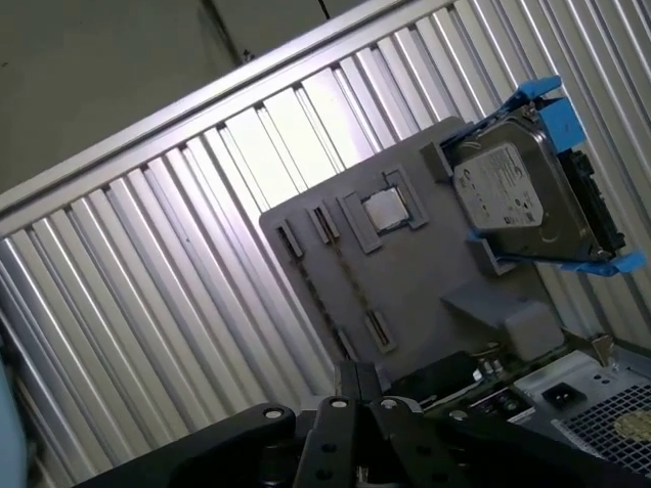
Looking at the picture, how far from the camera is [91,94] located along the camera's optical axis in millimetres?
1108

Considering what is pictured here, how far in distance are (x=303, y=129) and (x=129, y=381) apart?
0.284m

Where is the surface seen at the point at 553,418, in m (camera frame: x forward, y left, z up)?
(0.307, -0.176, -0.135)

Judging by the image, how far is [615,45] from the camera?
1.232ft

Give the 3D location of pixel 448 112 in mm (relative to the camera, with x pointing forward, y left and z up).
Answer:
(374, -114, 122)

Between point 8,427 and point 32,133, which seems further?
point 32,133

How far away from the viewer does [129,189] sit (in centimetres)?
36.9

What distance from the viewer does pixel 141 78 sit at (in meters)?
1.108

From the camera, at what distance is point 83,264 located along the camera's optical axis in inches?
14.53

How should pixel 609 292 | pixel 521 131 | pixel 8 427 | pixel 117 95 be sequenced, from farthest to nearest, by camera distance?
pixel 117 95
pixel 609 292
pixel 8 427
pixel 521 131

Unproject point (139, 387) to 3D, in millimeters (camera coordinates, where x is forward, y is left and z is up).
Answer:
(375, 174, -134)

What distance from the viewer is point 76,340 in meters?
0.371

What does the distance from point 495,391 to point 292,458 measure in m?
0.334

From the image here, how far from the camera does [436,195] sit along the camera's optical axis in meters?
0.367

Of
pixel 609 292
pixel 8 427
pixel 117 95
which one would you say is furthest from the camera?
pixel 117 95

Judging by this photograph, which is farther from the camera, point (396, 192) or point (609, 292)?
point (609, 292)

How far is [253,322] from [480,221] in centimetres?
22.2

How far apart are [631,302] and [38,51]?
142.6 centimetres

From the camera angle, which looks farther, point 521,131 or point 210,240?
point 210,240

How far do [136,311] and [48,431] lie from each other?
0.142 meters

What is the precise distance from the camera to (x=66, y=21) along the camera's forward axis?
1104mm

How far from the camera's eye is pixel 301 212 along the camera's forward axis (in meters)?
0.364

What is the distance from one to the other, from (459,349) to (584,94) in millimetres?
266
